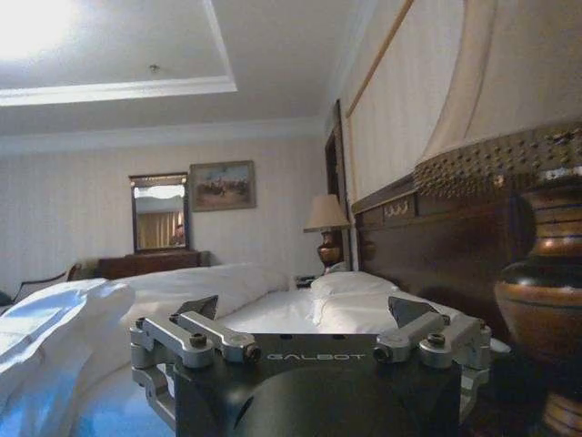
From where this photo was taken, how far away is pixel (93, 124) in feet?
13.8 feet

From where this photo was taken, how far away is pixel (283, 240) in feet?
14.7 feet

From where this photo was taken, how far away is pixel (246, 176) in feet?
14.8 feet

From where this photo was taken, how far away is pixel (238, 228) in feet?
14.7 feet

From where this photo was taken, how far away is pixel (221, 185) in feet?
14.8 feet

